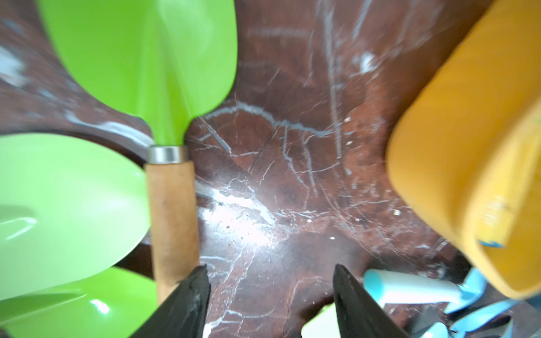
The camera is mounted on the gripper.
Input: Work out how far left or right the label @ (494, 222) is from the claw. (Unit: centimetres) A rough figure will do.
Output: right: 16
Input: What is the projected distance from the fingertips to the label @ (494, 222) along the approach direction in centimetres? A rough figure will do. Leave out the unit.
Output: 4
